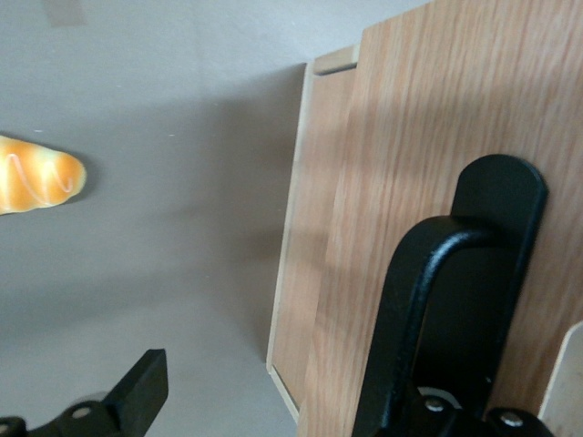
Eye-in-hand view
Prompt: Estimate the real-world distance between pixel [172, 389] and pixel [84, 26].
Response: 13.4 inches

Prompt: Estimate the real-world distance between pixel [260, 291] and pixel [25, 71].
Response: 10.7 inches

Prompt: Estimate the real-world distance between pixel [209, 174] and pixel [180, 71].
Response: 3.5 inches

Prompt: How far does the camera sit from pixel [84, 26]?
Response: 10.2 inches

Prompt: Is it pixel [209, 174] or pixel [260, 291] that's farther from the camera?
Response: pixel [260, 291]

